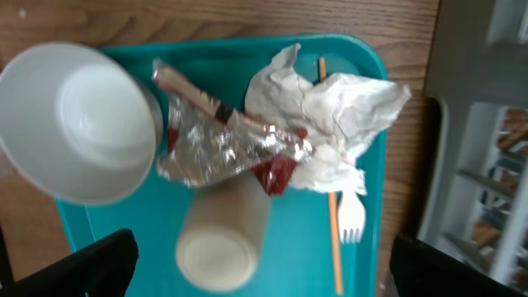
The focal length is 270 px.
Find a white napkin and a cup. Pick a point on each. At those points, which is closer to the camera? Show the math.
White napkin: pixel (345, 108), depth ~ 20.4 cm
Cup: pixel (219, 244), depth ~ 17.7 cm
Compare the depths: 17.7 < 20.4
Answer: cup
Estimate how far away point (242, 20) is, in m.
0.217
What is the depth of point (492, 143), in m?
0.173
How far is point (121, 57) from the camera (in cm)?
21.8
